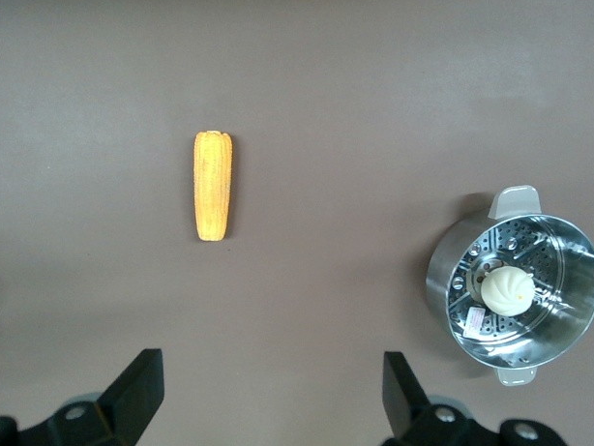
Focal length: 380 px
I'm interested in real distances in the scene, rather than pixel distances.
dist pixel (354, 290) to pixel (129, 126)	16.5 in.
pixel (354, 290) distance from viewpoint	23.6 in.
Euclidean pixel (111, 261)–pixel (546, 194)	27.1 in.
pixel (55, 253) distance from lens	22.0 in.
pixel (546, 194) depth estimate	23.2 in.
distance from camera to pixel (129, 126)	21.0 in.
